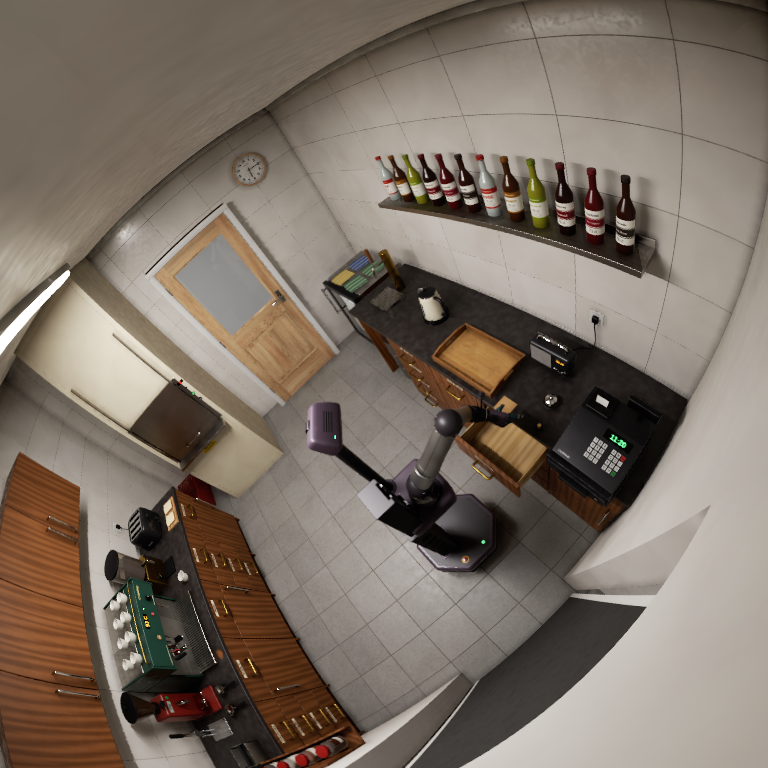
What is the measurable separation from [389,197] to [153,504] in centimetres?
355.6

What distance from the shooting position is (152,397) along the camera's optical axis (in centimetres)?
220.2

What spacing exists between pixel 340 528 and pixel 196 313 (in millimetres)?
2227

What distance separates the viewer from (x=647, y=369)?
1.365 meters

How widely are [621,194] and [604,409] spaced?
2.813ft

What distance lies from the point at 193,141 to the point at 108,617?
2856 millimetres

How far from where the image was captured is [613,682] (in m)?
0.135

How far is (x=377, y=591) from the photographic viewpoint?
2168 mm

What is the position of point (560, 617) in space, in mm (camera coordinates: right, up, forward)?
(899, -1189, 1281)

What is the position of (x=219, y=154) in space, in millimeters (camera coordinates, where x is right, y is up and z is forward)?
(-1369, 1909, 2146)

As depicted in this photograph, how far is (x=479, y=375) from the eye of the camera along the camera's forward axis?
5.969ft

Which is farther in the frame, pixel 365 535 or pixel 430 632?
pixel 365 535

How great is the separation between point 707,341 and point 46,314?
3593 millimetres

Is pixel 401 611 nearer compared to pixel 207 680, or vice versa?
pixel 207 680

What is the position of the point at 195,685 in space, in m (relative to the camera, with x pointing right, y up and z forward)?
(-1.190, -1.903, 1.299)

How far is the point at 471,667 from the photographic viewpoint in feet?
5.265

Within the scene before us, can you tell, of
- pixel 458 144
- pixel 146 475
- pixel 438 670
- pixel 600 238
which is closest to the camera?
pixel 600 238

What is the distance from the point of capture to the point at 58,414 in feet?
7.203

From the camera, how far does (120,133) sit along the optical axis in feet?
1.100

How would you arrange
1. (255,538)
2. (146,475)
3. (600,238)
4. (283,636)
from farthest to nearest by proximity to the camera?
(146,475) → (255,538) → (283,636) → (600,238)

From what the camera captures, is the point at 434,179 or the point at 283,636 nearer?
the point at 434,179

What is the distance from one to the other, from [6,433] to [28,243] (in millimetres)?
2637

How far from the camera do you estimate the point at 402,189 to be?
172.6 cm
